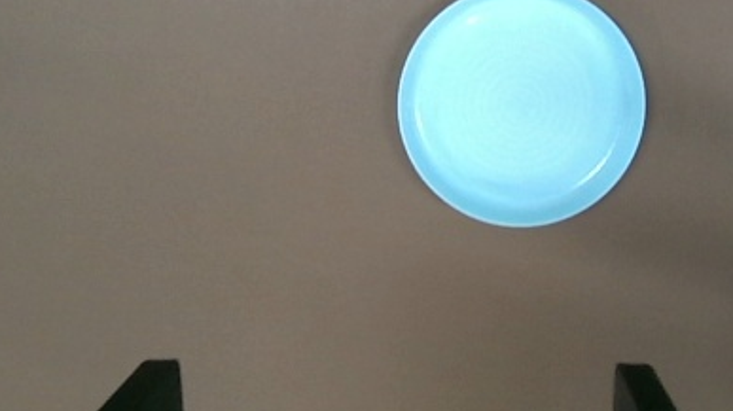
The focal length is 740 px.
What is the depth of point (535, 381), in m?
0.610
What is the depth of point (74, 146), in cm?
60.8
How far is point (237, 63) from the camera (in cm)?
58.6
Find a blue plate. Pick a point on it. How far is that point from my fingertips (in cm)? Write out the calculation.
Where the fingertips would meet: at (397, 405), depth ≈ 16.4 cm
Blue plate: at (525, 103), depth ≈ 56.7 cm
Ahead = object depth − fingertip depth = 56.7 − 16.4 = 40.3 cm
Right of the fingertips ≈ 7.3 cm
Down from the fingertips ≈ -8.1 cm
Total distance = √(ahead² + right² + down²) = √(40.3² + 7.3² + (-8.1)²) = 41.7 cm
